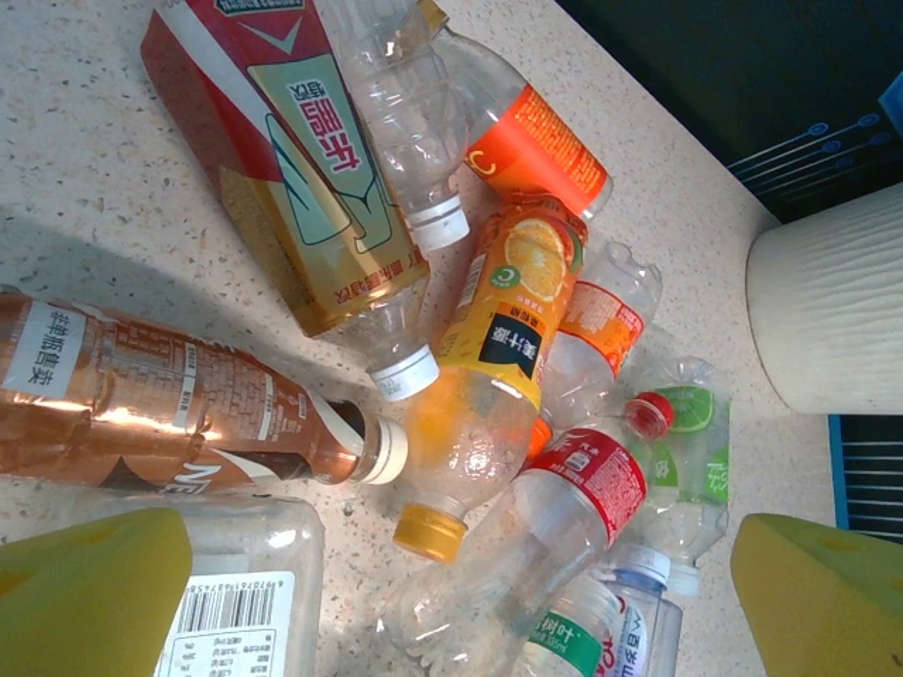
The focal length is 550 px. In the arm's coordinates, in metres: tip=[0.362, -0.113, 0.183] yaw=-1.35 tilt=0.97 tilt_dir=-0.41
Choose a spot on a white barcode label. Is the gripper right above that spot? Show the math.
White barcode label: at (233, 617)
Going straight down, the gripper lands at: (223, 507)
Offset right in the picture ~ 0.006 m
Offset up in the picture ~ -0.034 m
Picture right, in the arm's axes = (cos(yaw), sin(yaw)) = (cos(-1.35), sin(-1.35)) = (0.219, -0.976)
Picture up, in the arm's axes = (-sin(yaw), cos(yaw)) = (0.976, 0.219)
Move = offset right * picture right + offset up * picture up = 0.006 * (0.219, -0.976) + (-0.034) * (0.976, 0.219) = (-0.032, -0.013) m
Goal = tip + move = (0.362, -0.113) + (-0.032, -0.013) = (0.330, -0.126) m
Distance to move = sqrt((-0.032)**2 + (-0.013)**2) = 0.035 m
Lined up (within 0.02 m)? 0.035 >= 0.02, so no
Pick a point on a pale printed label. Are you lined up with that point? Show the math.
Pale printed label: at (48, 346)
Going straight down, the gripper lands at: (223, 507)
Offset right in the picture ~ -0.057 m
Offset up in the picture ~ 0.044 m
Picture right, in the arm's axes = (cos(yaw), sin(yaw)) = (cos(-1.35), sin(-1.35)) = (0.219, -0.976)
Picture up, in the arm's axes = (-sin(yaw), cos(yaw)) = (0.976, 0.219)
Move = offset right * picture right + offset up * picture up = -0.057 * (0.219, -0.976) + 0.044 * (0.976, 0.219) = (0.030, 0.065) m
Goal = tip + move = (0.362, -0.113) + (0.030, 0.065) = (0.392, -0.048) m
Distance to move = sqrt(0.030**2 + 0.065**2) = 0.072 m
Lined up (within 0.02 m)? 0.072 >= 0.02, so no
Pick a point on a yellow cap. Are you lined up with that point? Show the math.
Yellow cap: at (428, 532)
Going straight down, the gripper lands at: (223, 507)
Offset right in the picture ~ 0.090 m
Offset up in the picture ~ -0.013 m
Picture right, in the arm's axes = (cos(yaw), sin(yaw)) = (cos(-1.35), sin(-1.35)) = (0.219, -0.976)
Picture up, in the arm's axes = (-sin(yaw), cos(yaw)) = (0.976, 0.219)
Move = offset right * picture right + offset up * picture up = 0.090 * (0.219, -0.976) + (-0.013) * (0.976, 0.219) = (0.007, -0.091) m
Goal = tip + move = (0.362, -0.113) + (0.007, -0.091) = (0.369, -0.204) m
Distance to move = sqrt(0.007**2 + (-0.091)**2) = 0.091 m
Lined up (within 0.02 m)? 0.091 >= 0.02, so no
